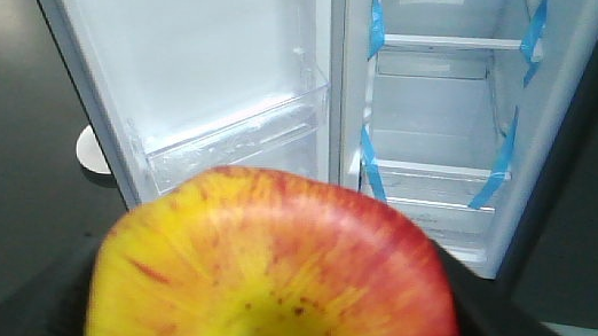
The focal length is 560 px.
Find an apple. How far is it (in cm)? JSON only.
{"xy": [269, 304], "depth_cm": 8.8}
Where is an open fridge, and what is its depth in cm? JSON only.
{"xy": [447, 98], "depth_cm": 142.2}
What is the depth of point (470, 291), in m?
0.091
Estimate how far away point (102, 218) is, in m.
1.612
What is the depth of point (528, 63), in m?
1.019
